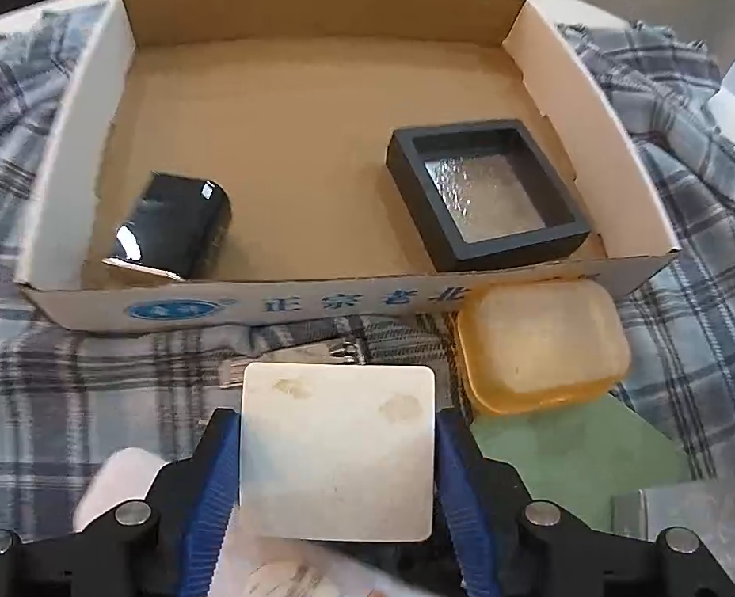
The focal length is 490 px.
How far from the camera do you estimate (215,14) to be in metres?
0.226

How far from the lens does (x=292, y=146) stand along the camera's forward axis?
21.1 centimetres

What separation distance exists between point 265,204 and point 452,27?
0.168 meters

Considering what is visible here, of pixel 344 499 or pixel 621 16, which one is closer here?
pixel 344 499

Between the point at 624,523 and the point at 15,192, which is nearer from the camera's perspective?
the point at 624,523

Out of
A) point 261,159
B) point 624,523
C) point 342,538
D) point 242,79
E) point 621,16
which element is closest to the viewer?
point 342,538

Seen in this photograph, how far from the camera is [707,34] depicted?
97.0 centimetres

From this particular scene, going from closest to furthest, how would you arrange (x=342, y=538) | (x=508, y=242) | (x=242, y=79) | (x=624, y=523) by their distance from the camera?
1. (x=342, y=538)
2. (x=624, y=523)
3. (x=508, y=242)
4. (x=242, y=79)

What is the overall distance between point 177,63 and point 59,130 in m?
0.104

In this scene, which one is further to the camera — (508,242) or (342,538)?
(508,242)

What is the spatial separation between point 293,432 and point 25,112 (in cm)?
23.5

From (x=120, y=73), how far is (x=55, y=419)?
17.6 cm

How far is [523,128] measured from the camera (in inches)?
8.39

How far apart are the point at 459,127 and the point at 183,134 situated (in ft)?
0.417

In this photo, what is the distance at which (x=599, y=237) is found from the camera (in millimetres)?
214

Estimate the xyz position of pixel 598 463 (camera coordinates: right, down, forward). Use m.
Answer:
(0.085, 0.060, 0.156)

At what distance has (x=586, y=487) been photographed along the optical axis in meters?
0.152

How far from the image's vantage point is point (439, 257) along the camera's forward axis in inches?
7.28

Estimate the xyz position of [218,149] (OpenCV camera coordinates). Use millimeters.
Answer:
(-67, -67, 205)

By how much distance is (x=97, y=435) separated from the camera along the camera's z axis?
5.68 inches

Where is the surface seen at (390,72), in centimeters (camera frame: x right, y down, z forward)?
(1.4, -12.3, 24.5)

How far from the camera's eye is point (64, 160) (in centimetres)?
15.3

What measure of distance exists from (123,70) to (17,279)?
0.152m
